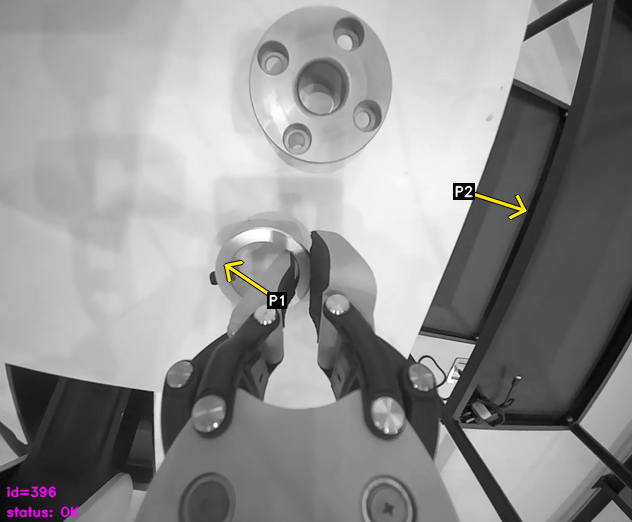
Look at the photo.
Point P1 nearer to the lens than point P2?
yep
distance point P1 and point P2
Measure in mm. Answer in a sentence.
The distance from point P1 to point P2 is 926 millimetres.
